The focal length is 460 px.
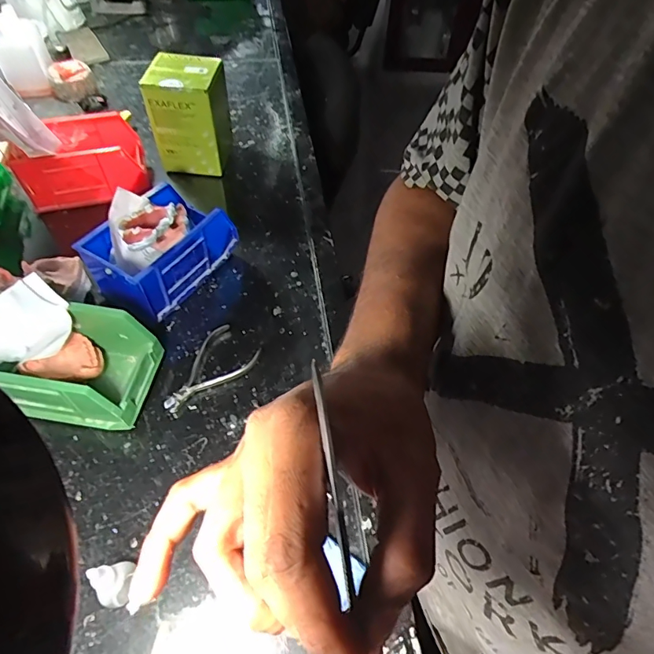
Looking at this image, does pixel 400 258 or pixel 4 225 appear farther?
pixel 4 225

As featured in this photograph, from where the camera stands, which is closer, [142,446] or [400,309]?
[400,309]

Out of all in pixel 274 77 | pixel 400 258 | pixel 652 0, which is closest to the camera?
pixel 652 0

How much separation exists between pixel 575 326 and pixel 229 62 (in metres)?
0.95

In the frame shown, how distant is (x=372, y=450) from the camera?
0.575 feet

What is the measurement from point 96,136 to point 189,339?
37.8 cm

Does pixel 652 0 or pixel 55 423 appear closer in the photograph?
pixel 652 0

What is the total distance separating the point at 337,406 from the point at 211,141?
62.5 cm

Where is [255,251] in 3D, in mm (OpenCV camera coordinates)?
(-101, -105, 644)

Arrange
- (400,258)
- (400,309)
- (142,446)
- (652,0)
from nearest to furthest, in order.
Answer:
(652,0) → (400,309) → (400,258) → (142,446)

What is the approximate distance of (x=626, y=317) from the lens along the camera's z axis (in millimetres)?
167

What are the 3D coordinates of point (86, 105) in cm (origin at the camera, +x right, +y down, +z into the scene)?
(-43.6, -40.0, 83.2)

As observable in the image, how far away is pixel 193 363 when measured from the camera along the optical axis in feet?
1.74

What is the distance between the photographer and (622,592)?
0.603ft

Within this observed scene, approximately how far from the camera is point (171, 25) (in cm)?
104.1

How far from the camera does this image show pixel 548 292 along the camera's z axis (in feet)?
0.62

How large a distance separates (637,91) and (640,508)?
0.482ft

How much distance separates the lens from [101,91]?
863 millimetres

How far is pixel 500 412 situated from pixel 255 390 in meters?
0.34

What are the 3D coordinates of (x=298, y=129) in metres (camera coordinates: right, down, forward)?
(-0.051, -0.354, 0.823)

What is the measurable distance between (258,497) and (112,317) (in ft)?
1.23

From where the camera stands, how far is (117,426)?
0.48 metres

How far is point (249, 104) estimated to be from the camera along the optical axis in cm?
85.8
